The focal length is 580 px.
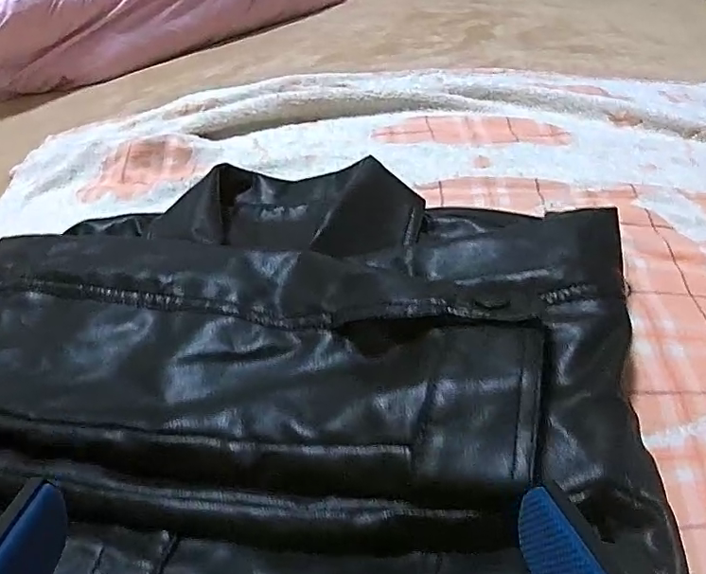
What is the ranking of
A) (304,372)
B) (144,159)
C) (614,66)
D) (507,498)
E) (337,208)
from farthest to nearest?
(614,66) > (144,159) > (337,208) > (304,372) > (507,498)

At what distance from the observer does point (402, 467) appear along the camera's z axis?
211mm

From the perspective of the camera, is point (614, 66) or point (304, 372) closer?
point (304, 372)

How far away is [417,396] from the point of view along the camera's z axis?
226 mm

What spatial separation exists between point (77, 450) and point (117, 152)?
403mm

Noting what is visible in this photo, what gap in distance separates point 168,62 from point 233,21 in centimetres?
14.5

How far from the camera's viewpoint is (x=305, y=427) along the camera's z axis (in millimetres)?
230

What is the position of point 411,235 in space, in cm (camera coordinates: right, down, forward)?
(3.7, -3.2, 36.3)

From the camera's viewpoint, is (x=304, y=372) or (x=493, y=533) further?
(x=304, y=372)

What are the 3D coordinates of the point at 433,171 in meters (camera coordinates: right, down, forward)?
(0.067, -0.095, 0.471)

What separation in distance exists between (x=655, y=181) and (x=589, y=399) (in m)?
0.28

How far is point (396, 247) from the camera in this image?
12.61 inches

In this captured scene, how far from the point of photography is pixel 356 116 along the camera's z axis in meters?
0.58

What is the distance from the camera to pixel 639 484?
0.648ft

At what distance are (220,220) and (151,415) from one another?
7.43 inches

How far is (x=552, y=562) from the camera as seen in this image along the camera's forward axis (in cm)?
10.1

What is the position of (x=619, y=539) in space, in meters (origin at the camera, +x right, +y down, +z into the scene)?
(0.102, 0.091, 0.186)

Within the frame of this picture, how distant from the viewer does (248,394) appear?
0.25m

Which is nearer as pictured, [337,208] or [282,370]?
[282,370]

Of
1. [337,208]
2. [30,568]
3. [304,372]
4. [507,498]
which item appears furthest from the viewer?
[337,208]

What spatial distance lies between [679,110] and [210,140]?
49.7 cm

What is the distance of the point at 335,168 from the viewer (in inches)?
19.31

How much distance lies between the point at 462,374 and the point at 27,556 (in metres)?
0.18
